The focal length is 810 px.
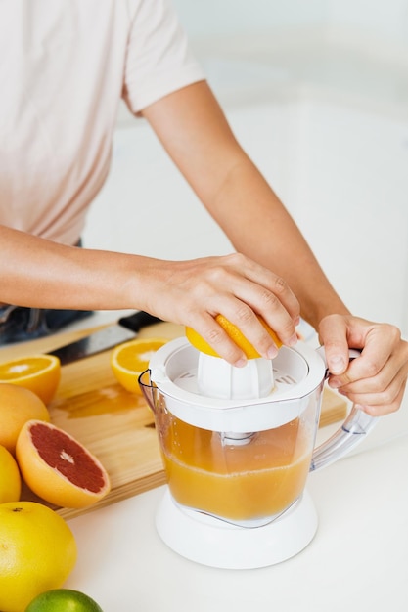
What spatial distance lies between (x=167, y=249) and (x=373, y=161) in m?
0.76

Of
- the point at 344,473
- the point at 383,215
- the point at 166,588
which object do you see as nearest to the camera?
the point at 166,588

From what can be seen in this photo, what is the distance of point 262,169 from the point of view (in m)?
2.97

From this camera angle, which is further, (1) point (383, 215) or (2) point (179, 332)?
(1) point (383, 215)

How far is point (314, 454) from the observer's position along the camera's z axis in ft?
3.05

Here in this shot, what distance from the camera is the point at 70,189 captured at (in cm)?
148

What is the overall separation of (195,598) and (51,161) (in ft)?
2.78

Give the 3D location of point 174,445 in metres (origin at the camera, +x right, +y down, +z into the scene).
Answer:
(-0.03, 0.15, 0.88)

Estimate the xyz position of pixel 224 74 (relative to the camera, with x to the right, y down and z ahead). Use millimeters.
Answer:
(77, -869, 3039)

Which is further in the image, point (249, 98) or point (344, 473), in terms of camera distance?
point (249, 98)

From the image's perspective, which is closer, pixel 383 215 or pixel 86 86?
pixel 86 86

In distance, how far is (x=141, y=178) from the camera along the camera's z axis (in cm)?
271

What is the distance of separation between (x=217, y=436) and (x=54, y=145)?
0.75 meters

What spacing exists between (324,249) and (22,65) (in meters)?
1.74

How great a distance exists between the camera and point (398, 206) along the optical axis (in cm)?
259

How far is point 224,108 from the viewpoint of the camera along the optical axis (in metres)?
2.87

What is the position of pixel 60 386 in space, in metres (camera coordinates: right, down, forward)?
(-0.21, 0.12, 1.21)

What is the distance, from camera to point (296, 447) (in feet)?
2.85

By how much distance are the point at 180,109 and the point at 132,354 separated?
18.0 inches

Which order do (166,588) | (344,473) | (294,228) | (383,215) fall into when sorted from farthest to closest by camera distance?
(383,215) > (294,228) > (344,473) > (166,588)

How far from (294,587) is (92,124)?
924 millimetres

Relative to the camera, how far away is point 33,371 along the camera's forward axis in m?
1.15

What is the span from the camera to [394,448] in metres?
1.07
